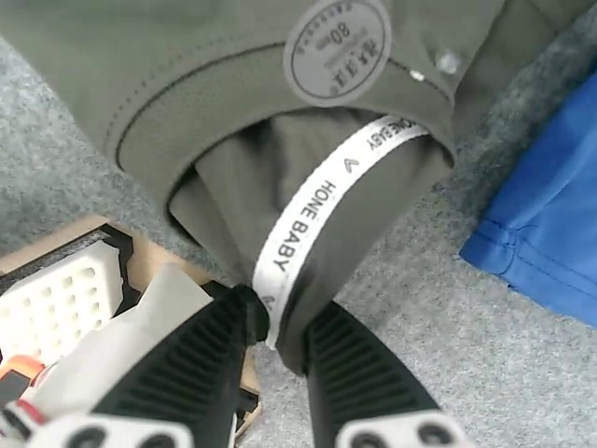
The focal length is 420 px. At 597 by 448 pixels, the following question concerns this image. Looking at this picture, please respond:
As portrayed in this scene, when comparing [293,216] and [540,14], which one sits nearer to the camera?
[293,216]

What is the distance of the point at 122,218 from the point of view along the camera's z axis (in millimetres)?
183

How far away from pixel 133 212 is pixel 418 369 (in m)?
0.164

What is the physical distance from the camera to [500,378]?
0.761ft

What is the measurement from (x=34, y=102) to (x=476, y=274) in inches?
8.09

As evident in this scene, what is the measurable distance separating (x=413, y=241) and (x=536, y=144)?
0.064 meters

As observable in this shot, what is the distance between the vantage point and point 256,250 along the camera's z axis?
113 mm

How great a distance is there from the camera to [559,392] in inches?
9.41

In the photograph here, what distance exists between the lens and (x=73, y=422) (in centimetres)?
7.1

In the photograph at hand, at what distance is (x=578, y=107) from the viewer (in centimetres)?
15.0

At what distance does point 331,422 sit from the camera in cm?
8.1

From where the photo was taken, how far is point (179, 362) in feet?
0.302

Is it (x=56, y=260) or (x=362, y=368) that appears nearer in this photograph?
(x=362, y=368)

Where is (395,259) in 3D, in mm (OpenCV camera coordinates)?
(48, 18, 200)

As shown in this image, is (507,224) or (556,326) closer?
(507,224)

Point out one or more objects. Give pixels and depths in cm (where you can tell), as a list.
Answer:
- olive shirt (308, 177)
- white neck tape (308, 225): 10.7 cm

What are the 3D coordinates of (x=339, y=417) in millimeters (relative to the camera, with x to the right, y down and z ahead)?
(9, 38, 82)
